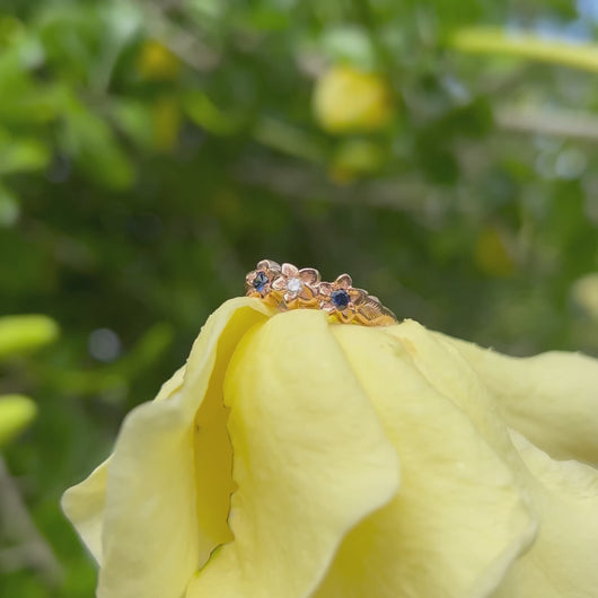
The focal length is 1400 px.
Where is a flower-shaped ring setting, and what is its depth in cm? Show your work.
Location: (316, 293)
Opposite edges: (247, 274), (396, 318)
Span in pixels = sqrt((396 - 247)^2 + (318 - 274)^2) = 155 px
Actual span: about 1.9 cm
Depth = focal length * actual span / span in pixels = 1400 * 1.9 / 155 = 17.2 cm
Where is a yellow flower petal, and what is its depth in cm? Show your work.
Location: (158, 476)
Opposite edges: (113, 596), (232, 300)
Span in pixels = sqrt((232 - 113)^2 + (596 - 300)^2) = 319 px
Actual span: about 3.4 cm
Depth = focal length * actual span / span in pixels = 1400 * 3.4 / 319 = 14.9 cm
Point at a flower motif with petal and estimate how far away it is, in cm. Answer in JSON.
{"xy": [341, 298], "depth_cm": 17.0}
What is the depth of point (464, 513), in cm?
14.7
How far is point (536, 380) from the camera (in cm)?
17.7
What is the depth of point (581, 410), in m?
0.176
